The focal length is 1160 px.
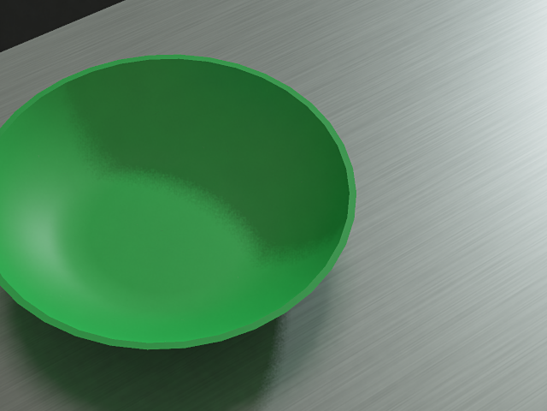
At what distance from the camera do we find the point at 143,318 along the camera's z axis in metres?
0.484

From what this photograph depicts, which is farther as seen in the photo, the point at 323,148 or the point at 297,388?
the point at 323,148

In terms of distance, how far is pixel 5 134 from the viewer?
513 millimetres

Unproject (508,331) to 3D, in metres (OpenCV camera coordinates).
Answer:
(0.100, 0.053, 0.492)

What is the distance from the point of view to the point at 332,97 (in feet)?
1.898

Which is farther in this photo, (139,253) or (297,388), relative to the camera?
(139,253)

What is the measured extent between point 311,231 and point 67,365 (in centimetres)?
11.8

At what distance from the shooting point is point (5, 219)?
49.8 centimetres

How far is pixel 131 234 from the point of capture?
515 millimetres

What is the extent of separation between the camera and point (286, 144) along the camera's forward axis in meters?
0.534

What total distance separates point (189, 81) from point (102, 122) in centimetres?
4.5

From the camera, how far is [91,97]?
0.541 meters

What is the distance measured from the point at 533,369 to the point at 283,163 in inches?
5.68

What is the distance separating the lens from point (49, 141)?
52.9 cm

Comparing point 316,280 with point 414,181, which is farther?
point 414,181

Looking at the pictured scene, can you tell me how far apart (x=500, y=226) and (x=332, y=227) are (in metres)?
0.085

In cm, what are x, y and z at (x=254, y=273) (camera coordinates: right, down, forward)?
(-0.8, 2.9, 50.3)
